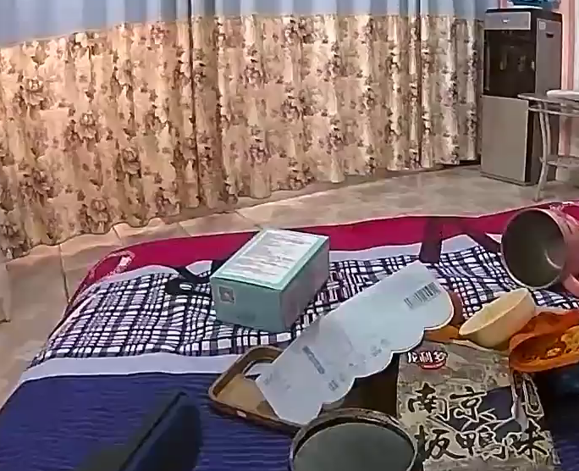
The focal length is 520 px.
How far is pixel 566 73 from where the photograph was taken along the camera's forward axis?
266.6cm

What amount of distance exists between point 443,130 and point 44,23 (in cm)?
231.6

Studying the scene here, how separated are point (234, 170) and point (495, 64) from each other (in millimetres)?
1638

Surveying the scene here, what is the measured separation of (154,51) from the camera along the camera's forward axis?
2269 millimetres

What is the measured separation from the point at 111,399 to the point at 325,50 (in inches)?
100.10

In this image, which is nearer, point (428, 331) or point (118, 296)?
point (428, 331)

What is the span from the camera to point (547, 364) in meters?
0.291

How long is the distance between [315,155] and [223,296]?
7.893ft

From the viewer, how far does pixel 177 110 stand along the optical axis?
94.51 inches

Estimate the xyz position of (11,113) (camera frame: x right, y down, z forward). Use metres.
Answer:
(-1.270, -0.531, 2.059)

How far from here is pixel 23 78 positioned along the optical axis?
2040mm

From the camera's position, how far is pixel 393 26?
8.987 ft

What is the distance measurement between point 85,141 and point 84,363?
2057 mm

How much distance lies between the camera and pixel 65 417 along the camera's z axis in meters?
0.349

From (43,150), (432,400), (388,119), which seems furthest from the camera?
(388,119)

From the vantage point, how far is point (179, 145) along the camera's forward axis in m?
2.451

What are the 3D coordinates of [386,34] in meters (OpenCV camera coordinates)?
(0.501, -1.126, 2.741)

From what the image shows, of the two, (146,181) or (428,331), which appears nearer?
(428,331)

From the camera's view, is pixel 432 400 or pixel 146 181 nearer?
pixel 432 400

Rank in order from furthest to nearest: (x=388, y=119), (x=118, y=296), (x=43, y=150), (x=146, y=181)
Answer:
(x=388, y=119) → (x=146, y=181) → (x=43, y=150) → (x=118, y=296)

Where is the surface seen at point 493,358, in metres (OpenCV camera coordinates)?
(0.134, 0.083, 0.322)

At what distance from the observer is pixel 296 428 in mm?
323

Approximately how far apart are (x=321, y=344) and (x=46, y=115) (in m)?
2.207
